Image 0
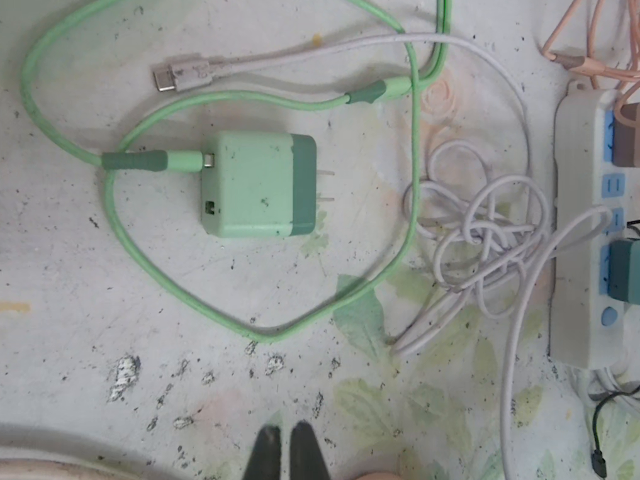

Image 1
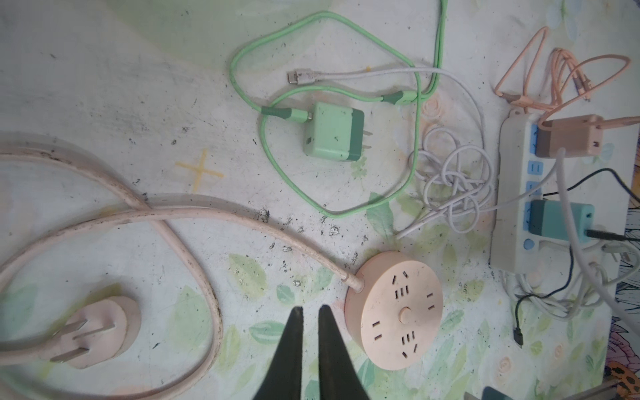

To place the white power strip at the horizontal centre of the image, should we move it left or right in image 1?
Left
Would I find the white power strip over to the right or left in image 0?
Right
